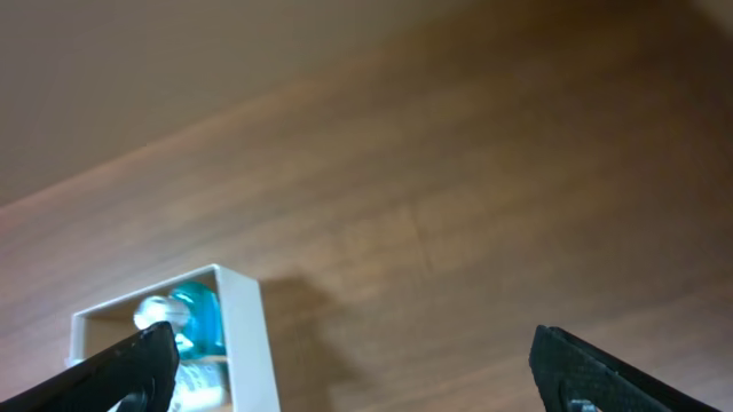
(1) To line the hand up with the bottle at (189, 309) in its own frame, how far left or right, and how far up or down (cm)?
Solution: left 16.9, down 17.0
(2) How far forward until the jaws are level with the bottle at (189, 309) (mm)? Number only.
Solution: 210
